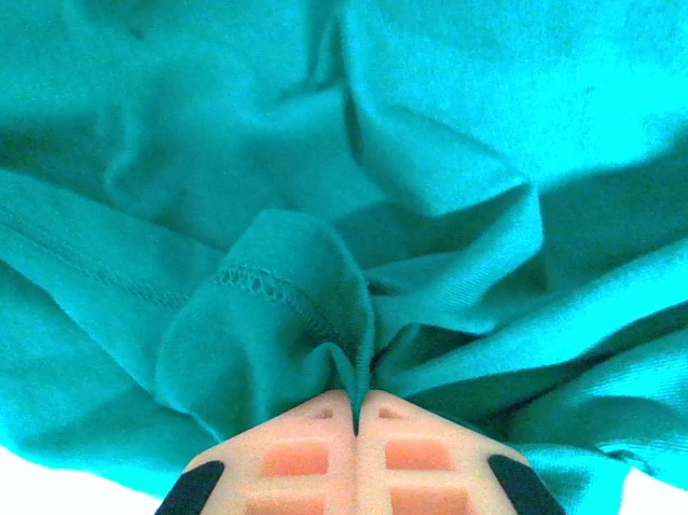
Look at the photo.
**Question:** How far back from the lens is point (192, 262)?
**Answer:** 10.7 cm

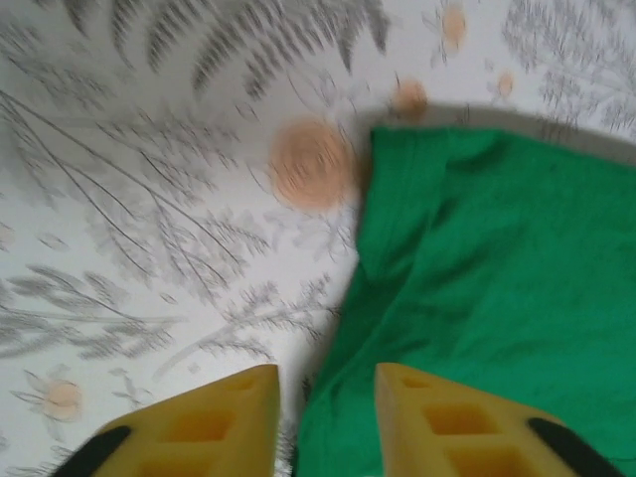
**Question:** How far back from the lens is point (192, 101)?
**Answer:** 15.4 cm

